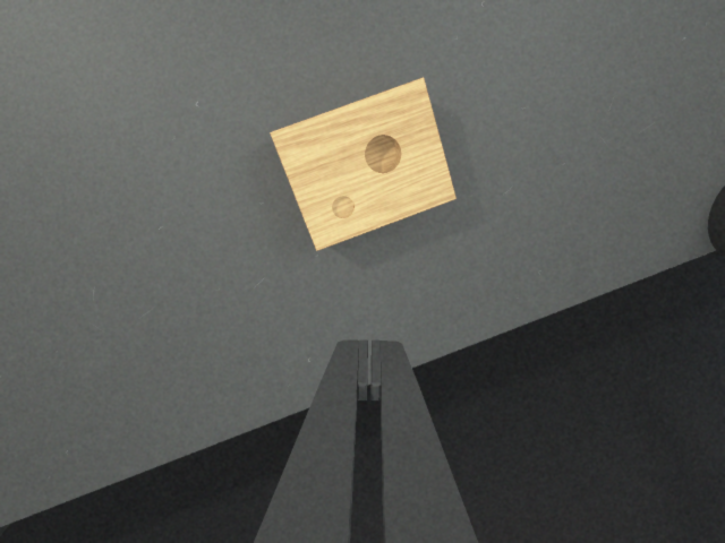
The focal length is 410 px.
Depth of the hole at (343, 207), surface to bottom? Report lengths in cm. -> Approximately 0.4 cm.
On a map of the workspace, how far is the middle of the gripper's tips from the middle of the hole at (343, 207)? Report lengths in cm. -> Approximately 1.7 cm.
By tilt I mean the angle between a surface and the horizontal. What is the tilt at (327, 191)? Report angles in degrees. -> Approximately 0 deg.
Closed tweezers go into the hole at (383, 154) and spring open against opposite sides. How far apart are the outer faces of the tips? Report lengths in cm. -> Approximately 2.6 cm.
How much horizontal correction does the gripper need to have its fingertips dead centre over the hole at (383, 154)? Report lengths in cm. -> Approximately 6.2 cm.
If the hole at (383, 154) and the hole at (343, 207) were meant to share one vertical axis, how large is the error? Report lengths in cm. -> Approximately 4.6 cm.
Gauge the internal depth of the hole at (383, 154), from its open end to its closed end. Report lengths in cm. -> Approximately 1.6 cm.
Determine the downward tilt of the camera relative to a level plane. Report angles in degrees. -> Approximately 72 deg.
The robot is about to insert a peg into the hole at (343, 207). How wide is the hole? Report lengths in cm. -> Approximately 1.6 cm.
